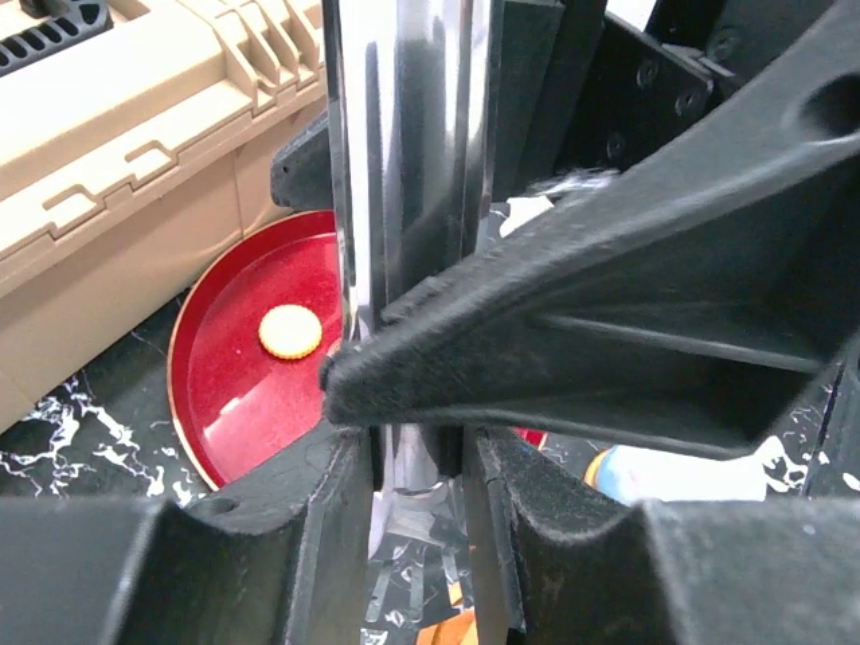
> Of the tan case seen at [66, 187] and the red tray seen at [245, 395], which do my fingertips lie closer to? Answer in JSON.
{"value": "tan case"}
